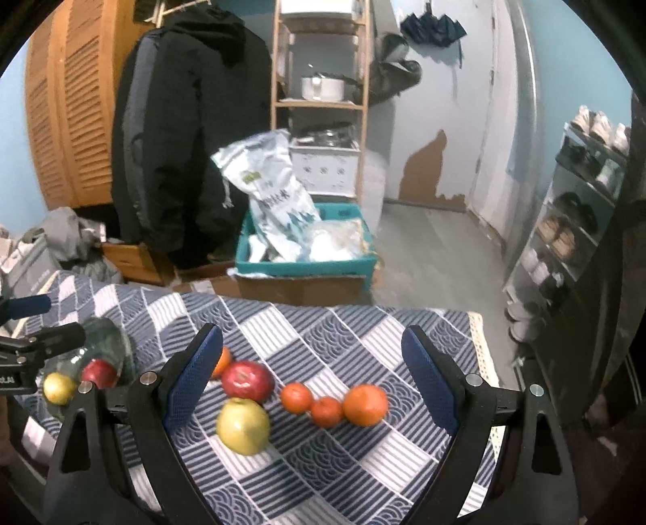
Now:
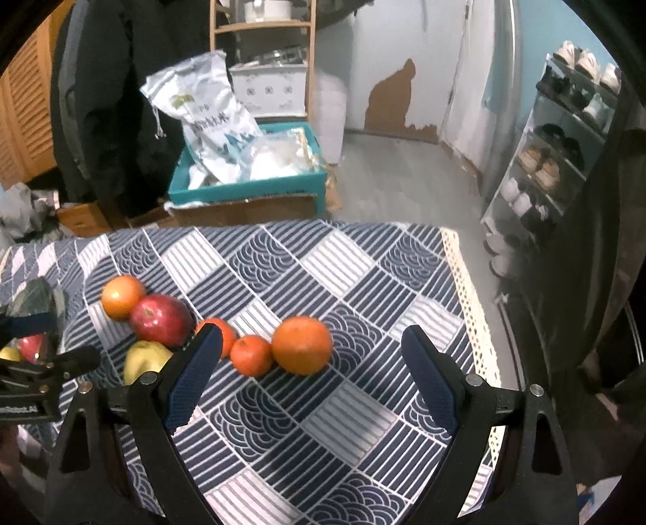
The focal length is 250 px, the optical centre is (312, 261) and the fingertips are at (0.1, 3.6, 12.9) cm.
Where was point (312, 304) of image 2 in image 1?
[370, 374]
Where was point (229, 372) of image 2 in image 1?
[305, 423]
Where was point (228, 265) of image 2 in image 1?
[302, 339]
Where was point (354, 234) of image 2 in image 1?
[403, 319]
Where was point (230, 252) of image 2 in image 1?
[304, 329]
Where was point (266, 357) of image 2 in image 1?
[338, 413]
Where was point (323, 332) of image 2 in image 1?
[384, 396]
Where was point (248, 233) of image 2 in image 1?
[319, 314]
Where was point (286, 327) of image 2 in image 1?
[356, 392]
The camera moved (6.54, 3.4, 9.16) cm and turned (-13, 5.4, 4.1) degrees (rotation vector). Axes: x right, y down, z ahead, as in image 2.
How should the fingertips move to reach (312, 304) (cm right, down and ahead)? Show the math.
Match in image 1: (370, 374)
Lens distortion: too large to triangulate
Depth: about 30.6 cm
Right of the camera = (x - centre x) * depth / focal length = (312 - 312) * 30.6 / 250 = 0.0 cm
Down from the camera = (y - centre y) * depth / focal length = (304 - 261) * 30.6 / 250 = 5.3 cm
From the fingertips = (right, down, depth) - fingertips = (0.0, 5.3, 30.6) - (0.1, 3.6, 12.9) = (-0.1, 1.7, 17.7) cm
Would closing now pinch that exact spot? no
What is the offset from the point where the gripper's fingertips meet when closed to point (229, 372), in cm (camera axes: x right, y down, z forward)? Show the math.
Match in image 1: (305, 423)
Lens distortion: too large to triangulate
Depth: about 25.0 cm
Right of the camera: about -9.3 cm
Down from the camera: about 12.5 cm
From the fingertips = (right, down, depth) - fingertips = (-9.3, 12.5, 25.0) - (0.1, 3.6, 12.9) = (-9.4, 8.9, 12.1) cm
Would closing now pinch that exact spot? no
